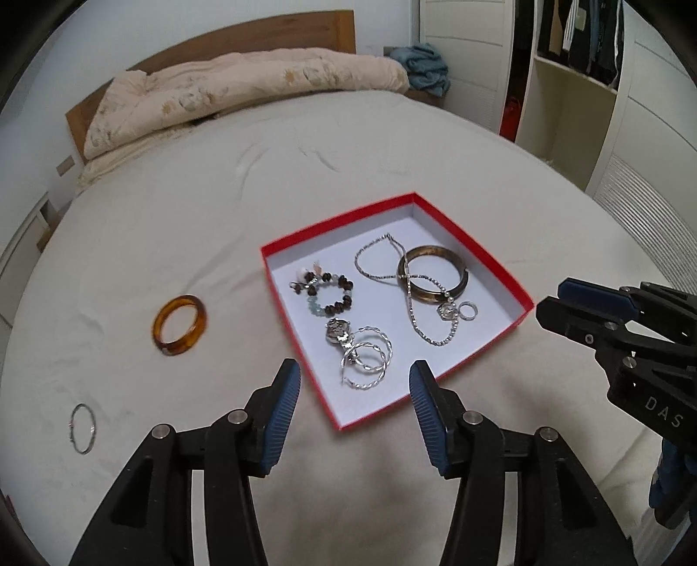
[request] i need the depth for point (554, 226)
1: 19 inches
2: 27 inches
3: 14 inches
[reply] 3
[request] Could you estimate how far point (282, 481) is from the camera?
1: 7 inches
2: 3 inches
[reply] 1
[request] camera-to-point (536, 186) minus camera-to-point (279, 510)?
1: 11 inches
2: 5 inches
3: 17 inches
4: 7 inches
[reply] 1
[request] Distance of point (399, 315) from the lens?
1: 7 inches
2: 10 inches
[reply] 2
